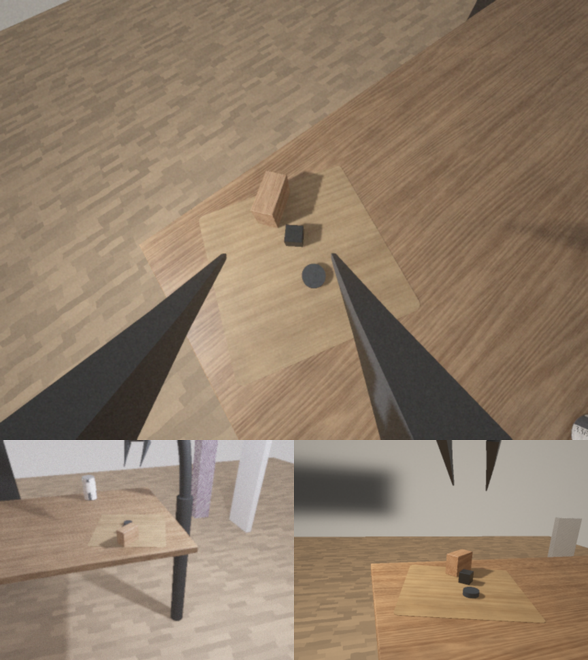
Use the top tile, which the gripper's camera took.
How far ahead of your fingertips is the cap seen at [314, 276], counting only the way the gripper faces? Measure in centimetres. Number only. 18.6
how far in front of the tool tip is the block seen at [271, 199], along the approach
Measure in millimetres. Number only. 231
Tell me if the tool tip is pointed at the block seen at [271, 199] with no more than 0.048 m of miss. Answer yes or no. Yes.
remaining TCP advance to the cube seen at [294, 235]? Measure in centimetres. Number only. 21.5
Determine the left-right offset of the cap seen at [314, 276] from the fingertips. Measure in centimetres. 4.2 to the right
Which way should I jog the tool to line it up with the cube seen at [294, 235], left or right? right
